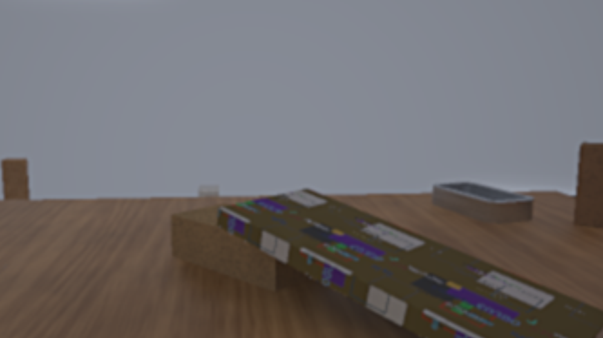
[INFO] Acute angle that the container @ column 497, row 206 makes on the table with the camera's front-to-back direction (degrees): 23
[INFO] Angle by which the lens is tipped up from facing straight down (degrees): 81
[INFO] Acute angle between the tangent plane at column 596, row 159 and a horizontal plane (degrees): 90
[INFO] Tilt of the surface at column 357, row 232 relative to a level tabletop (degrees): 11
